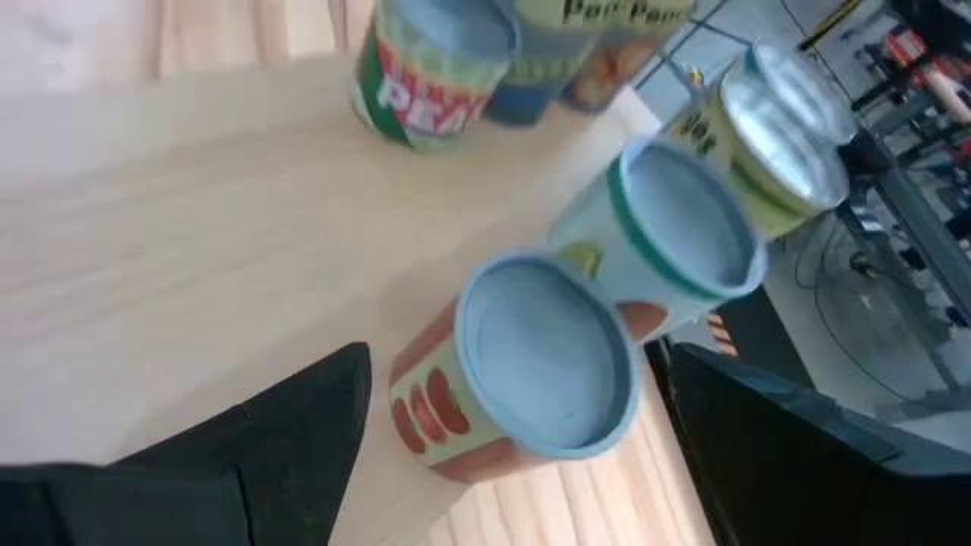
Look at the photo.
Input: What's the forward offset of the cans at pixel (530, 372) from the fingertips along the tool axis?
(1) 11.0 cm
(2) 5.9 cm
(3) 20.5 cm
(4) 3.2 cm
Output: 4
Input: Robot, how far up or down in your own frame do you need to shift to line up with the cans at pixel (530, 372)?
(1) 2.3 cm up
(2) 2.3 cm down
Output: 2
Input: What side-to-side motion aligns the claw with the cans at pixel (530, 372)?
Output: 0.4 cm right
